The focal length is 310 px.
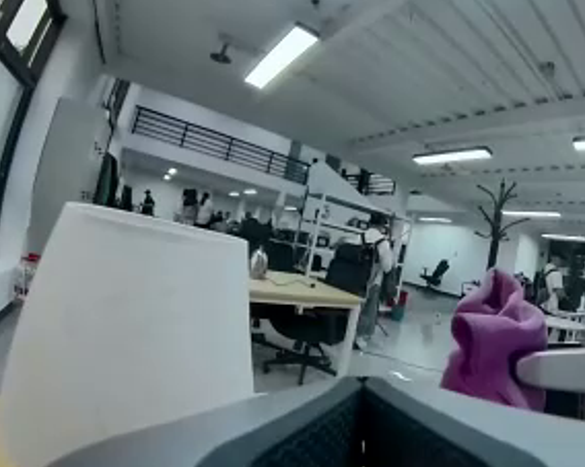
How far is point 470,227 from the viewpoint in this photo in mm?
4464

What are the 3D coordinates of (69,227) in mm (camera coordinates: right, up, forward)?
(-137, 3, 177)

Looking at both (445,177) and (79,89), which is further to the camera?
(445,177)

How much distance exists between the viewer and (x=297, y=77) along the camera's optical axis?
3.366 meters

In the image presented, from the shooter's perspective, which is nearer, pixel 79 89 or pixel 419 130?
pixel 79 89

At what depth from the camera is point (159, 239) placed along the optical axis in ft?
0.611

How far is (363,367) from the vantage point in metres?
2.797

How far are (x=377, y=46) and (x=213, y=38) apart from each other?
5.543ft

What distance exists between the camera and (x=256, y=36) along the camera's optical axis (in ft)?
8.986

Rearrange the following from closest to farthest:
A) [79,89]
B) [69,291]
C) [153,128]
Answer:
[69,291], [79,89], [153,128]

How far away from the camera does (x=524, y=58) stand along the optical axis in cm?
185.4

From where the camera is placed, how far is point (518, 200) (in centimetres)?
436.8

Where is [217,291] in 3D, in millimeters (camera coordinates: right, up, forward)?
(-51, -39, 210)

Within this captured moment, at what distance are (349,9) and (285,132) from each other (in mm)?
2775

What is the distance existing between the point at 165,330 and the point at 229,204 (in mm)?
6369

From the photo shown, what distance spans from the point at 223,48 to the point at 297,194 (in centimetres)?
330.3

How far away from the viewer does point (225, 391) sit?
8.04 inches

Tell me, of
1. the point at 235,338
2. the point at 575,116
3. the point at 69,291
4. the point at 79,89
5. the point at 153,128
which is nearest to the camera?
the point at 69,291

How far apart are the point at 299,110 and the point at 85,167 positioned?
9.324 feet

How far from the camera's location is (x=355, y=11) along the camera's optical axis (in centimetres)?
194.7

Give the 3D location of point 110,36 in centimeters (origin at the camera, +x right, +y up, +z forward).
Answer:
(-203.9, 207.2, 288.4)

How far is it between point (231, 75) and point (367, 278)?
2990 mm

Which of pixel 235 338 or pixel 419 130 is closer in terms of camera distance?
pixel 235 338
